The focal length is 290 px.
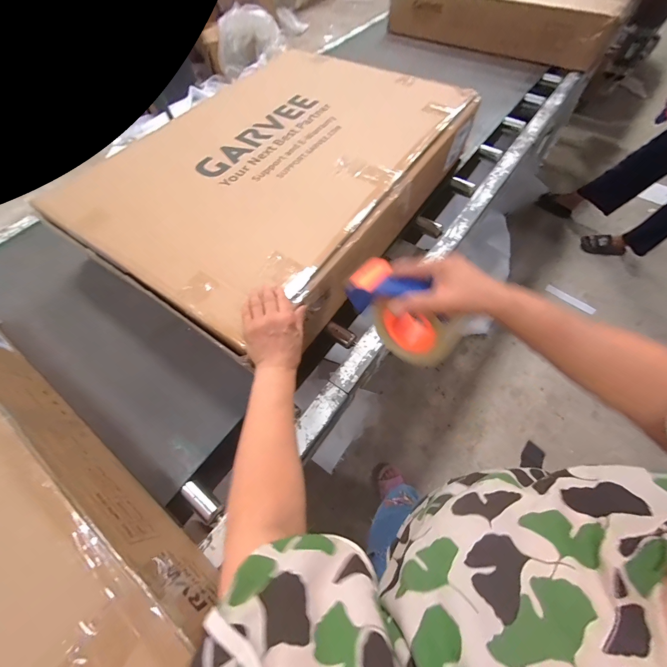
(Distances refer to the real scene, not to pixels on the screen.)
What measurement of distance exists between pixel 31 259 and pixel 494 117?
63.36 inches

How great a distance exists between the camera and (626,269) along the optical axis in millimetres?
1636

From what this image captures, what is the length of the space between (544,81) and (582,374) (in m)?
1.44

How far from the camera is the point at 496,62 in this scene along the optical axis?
47.94 inches

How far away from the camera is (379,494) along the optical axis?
45.00 inches

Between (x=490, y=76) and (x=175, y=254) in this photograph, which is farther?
(x=490, y=76)

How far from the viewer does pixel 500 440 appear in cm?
122.0

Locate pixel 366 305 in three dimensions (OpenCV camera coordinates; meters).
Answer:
(0.046, -0.039, 0.404)

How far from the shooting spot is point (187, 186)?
606 mm

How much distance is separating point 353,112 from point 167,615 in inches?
42.46

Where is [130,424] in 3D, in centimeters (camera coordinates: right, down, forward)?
(-37.5, 16.8, 53.6)

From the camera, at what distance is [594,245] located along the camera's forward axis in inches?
65.58

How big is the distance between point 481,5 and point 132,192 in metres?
1.53

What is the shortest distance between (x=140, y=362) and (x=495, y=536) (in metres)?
0.63

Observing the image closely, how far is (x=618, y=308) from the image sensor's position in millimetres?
1548

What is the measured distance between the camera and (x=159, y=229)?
1.793 feet

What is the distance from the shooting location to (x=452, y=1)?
1.19 meters

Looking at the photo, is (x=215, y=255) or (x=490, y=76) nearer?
(x=215, y=255)

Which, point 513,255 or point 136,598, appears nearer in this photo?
point 136,598

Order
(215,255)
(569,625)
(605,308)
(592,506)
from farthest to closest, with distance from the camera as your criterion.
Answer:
1. (605,308)
2. (215,255)
3. (592,506)
4. (569,625)

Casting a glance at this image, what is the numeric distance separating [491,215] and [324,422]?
152.7 centimetres

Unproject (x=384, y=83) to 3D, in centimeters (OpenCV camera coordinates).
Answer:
(14.0, -68.7, 79.7)

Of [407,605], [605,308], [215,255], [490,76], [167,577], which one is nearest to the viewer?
[407,605]
